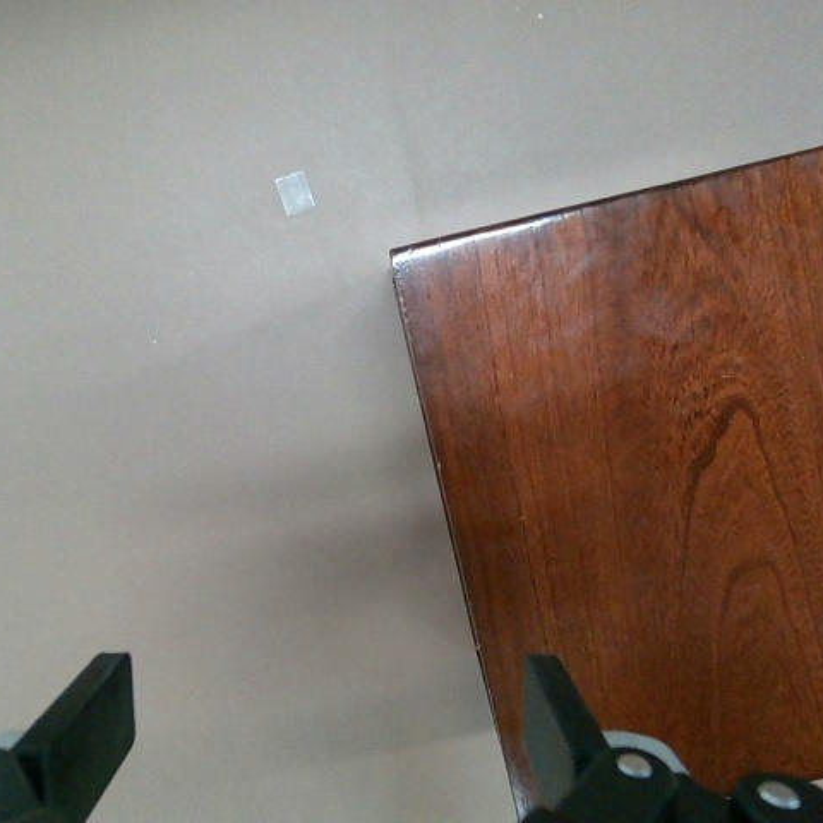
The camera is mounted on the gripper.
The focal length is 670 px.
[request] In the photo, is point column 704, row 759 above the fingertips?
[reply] no
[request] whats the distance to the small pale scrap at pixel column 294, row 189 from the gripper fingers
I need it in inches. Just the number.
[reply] 17
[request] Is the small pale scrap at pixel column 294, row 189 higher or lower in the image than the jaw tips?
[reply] higher
